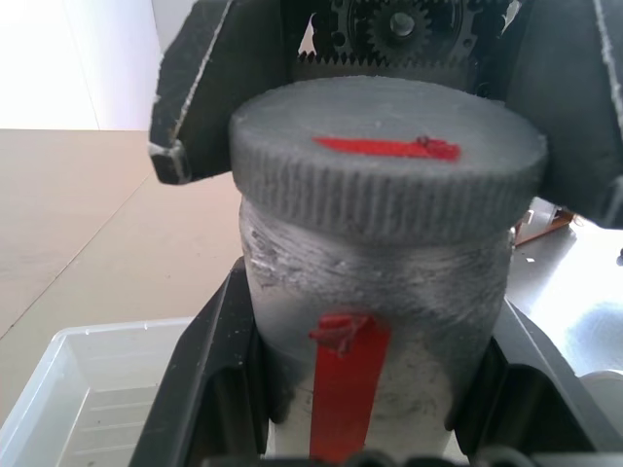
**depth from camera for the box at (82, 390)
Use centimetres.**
Around 23.1 cm.

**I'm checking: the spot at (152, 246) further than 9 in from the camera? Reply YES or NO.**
YES.

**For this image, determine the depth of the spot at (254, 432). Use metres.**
Close to 0.064 m.

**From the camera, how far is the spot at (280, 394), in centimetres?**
6.6 cm, roughly.

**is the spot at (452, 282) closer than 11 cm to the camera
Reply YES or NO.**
YES.

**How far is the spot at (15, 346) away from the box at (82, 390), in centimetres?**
About 8.1 cm, straight-line.

